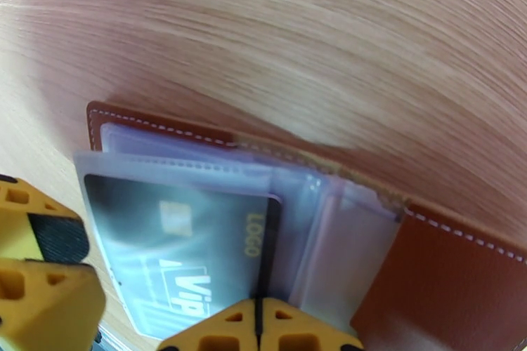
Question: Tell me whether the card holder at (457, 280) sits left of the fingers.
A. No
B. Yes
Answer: A

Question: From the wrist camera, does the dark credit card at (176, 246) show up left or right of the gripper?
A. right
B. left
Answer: B

